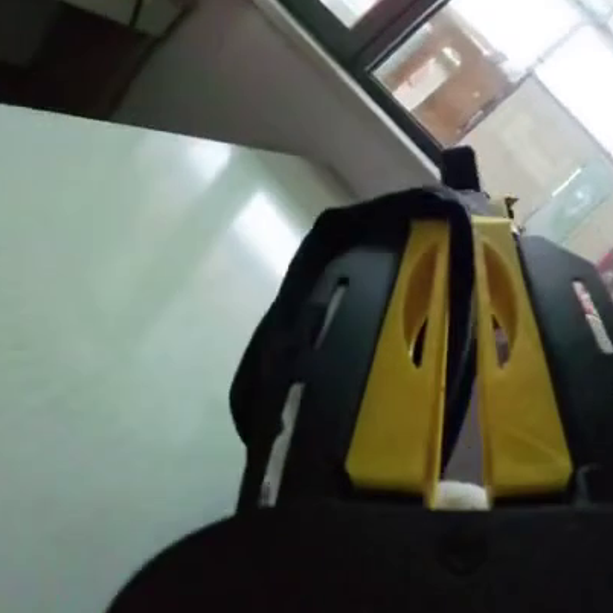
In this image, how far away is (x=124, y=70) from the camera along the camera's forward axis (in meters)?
1.563

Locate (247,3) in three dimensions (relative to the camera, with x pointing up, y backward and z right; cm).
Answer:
(101.8, -130.0, -29.2)

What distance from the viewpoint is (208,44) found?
1405 millimetres

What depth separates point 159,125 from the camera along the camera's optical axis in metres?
1.575

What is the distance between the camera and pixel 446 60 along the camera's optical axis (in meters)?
1.382

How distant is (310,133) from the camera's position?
1.334 meters

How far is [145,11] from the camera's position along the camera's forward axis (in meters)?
1.317

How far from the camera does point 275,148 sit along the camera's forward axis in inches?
55.19

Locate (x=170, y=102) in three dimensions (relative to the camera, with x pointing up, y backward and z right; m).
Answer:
(0.722, -1.534, -0.569)

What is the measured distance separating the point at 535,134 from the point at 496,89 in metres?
0.239

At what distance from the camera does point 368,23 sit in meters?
1.412

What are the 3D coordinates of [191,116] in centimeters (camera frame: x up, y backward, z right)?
(65.8, -150.8, -46.5)

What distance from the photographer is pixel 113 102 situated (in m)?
1.648

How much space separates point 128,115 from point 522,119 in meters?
1.580

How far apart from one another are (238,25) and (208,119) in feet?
1.148
